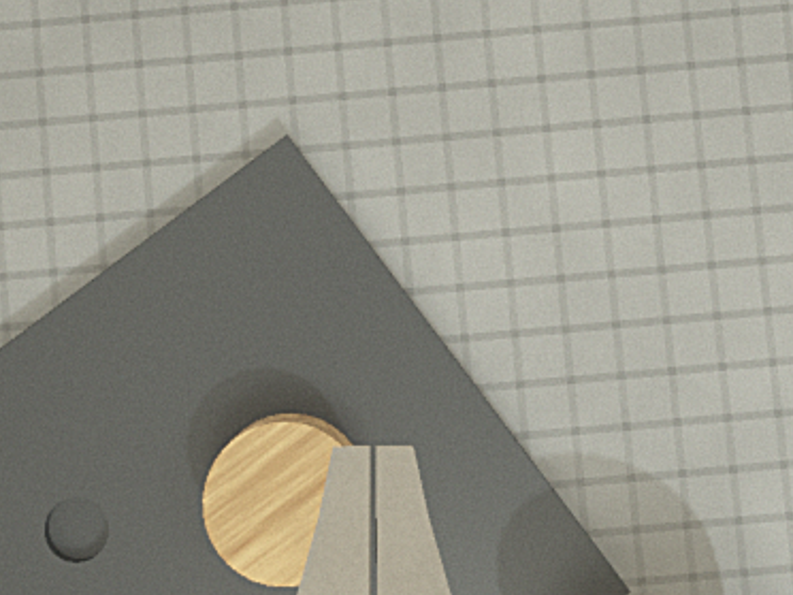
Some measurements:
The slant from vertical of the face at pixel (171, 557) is 90 degrees.
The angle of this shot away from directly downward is 2 degrees.
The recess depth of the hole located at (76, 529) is 4 millimetres.
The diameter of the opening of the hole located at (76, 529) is 22 millimetres.
